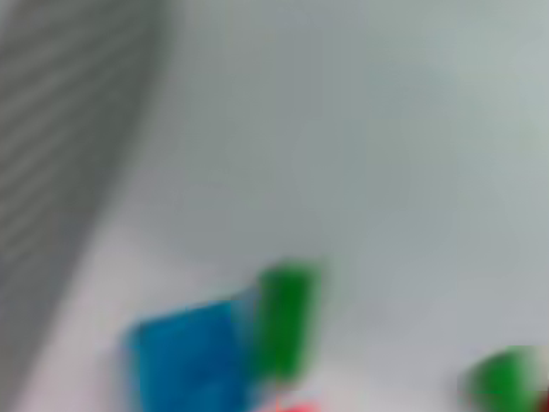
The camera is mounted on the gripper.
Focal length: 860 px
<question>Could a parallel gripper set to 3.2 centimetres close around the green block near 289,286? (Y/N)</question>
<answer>Y</answer>
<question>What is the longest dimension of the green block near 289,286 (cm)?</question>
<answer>Roughly 3.3 centimetres.</answer>
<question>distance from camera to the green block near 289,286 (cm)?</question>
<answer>Estimated at 24.8 centimetres.</answer>
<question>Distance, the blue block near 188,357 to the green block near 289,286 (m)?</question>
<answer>I get 0.034 metres.</answer>
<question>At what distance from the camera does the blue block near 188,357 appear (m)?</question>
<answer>Looks like 0.233 metres.</answer>
